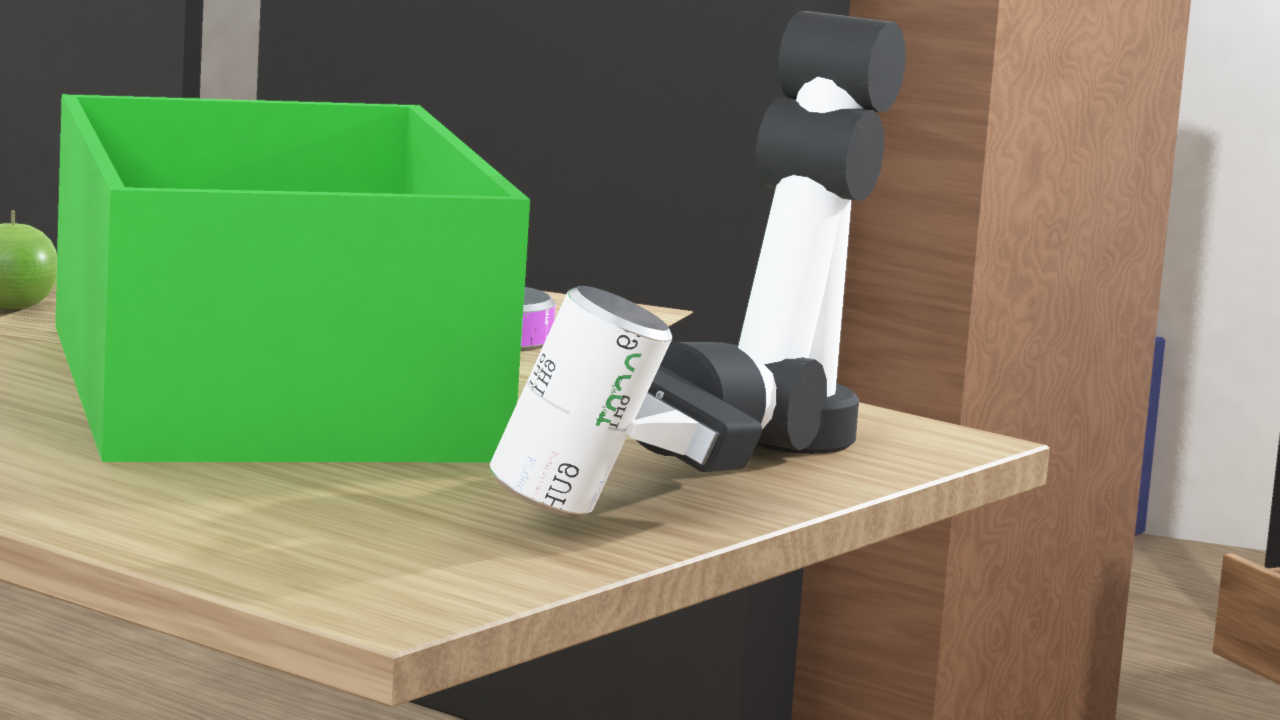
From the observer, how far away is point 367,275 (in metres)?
1.998

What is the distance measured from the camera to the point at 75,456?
199.4 cm

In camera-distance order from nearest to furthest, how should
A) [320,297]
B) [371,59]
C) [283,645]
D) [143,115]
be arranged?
[283,645] → [320,297] → [143,115] → [371,59]

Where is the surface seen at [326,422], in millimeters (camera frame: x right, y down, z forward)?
(-196, 39, 2013)

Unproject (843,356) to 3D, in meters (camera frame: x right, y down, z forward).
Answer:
(0.216, -0.004, 3.415)

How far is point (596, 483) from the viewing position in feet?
6.129

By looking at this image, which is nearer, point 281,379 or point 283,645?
point 283,645

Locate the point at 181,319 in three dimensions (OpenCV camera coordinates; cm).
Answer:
(-28.1, -2.5, 197.5)

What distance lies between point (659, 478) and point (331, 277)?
0.243m

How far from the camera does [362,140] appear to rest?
7.730 ft

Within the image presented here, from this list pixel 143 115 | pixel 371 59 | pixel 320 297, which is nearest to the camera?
pixel 320 297

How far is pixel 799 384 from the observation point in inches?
81.86

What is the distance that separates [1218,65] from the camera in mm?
4500

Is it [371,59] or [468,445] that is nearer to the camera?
[468,445]

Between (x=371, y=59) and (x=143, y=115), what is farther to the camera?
(x=371, y=59)

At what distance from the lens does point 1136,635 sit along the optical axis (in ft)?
13.668

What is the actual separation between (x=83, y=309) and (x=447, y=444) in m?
0.271

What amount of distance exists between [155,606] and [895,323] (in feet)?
5.607

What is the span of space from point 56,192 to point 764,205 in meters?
1.380

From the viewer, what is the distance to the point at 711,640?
3438mm

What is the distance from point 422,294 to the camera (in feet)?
6.593

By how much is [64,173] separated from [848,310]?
4.244ft

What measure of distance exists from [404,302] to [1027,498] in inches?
62.94
